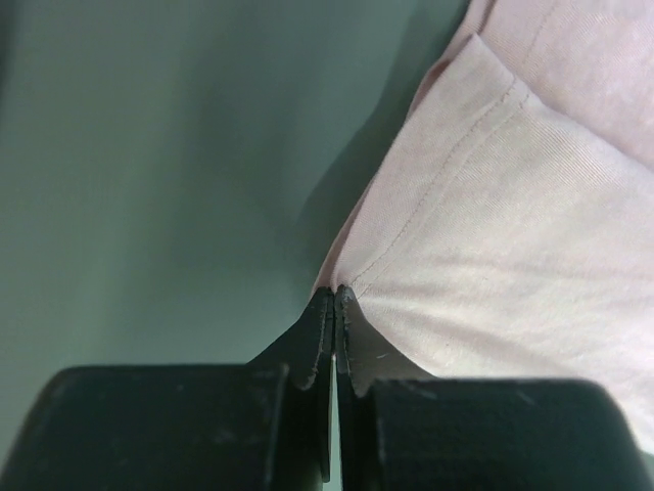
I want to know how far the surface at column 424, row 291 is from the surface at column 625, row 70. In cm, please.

Approximately 10.6 cm.

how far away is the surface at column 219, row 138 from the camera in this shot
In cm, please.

About 13.8 cm from the camera.

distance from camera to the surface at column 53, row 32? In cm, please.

Looks like 12.0 cm.

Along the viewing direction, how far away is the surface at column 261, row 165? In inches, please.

The camera is 5.6 in from the surface at column 261, row 165.

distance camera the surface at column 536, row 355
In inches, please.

7.0 in, roughly.

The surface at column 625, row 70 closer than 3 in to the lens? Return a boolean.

False

